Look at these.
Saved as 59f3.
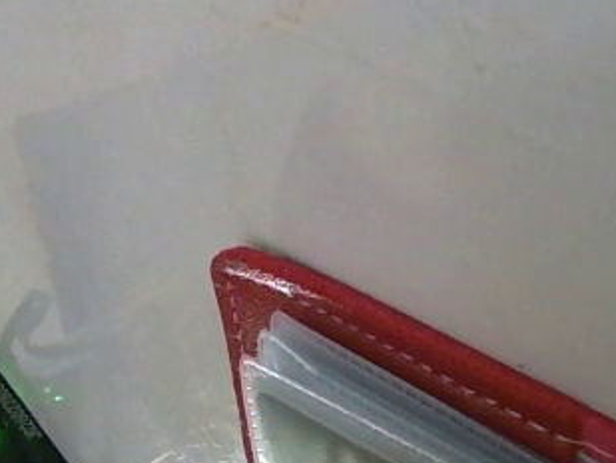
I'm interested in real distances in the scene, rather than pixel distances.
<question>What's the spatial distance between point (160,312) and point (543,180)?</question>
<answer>The distance is about 10 cm.</answer>
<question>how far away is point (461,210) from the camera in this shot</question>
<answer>Estimated at 8 cm.</answer>
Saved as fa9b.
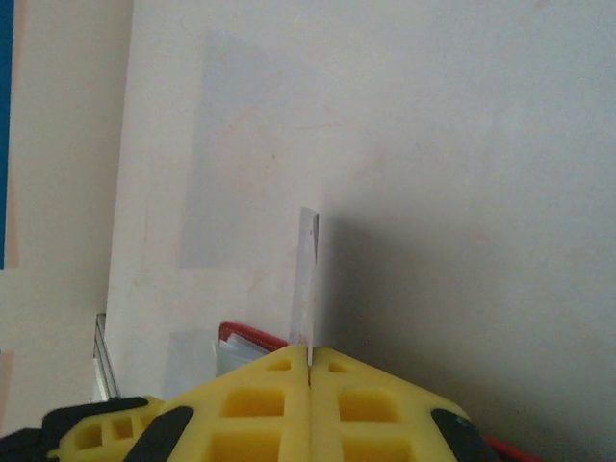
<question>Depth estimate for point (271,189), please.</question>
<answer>I'd estimate 17 cm.</answer>
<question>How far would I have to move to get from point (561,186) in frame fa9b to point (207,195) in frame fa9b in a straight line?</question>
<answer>Best guess: 19 cm.</answer>
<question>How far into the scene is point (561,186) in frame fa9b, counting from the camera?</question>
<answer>Somewhere near 7 cm.</answer>
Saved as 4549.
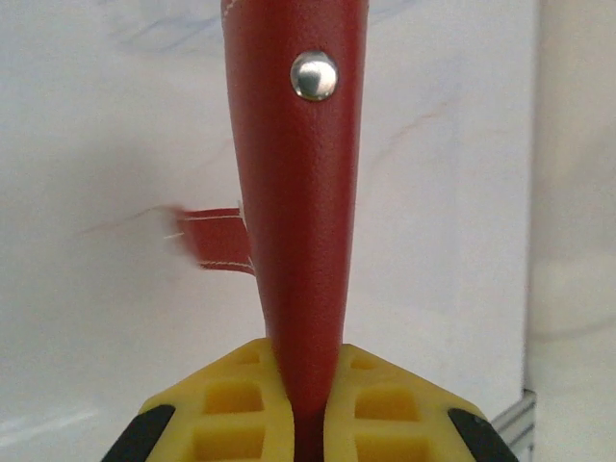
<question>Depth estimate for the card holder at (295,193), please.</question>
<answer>About 6 cm from the camera.</answer>
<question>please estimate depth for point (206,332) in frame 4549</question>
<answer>Approximately 19 cm.</answer>
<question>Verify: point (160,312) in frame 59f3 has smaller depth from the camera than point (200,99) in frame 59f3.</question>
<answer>no</answer>
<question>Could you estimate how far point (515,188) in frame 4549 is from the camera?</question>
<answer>I'd estimate 44 cm.</answer>
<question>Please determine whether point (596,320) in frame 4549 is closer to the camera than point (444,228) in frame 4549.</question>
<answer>no</answer>
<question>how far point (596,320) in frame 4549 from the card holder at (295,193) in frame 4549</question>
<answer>Just about 55 cm.</answer>
